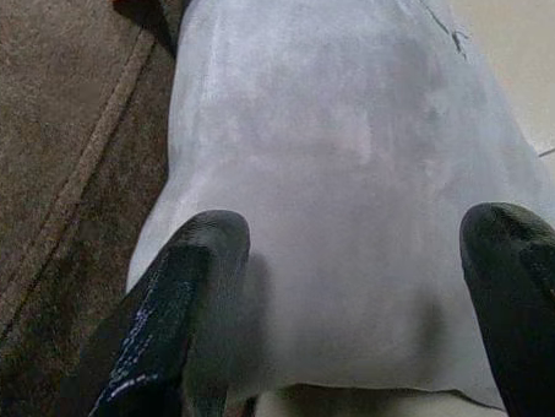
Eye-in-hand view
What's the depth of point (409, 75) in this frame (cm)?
Point (409, 75) sits about 17.1 cm away.

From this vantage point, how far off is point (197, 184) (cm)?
About 15.4 cm from the camera.

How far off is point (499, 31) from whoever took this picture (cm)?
Roughly 58.1 cm from the viewpoint.

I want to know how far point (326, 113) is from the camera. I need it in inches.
Approximately 6.2 in.

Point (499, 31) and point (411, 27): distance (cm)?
Close to 48.5 cm.

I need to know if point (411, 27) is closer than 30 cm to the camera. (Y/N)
Y.

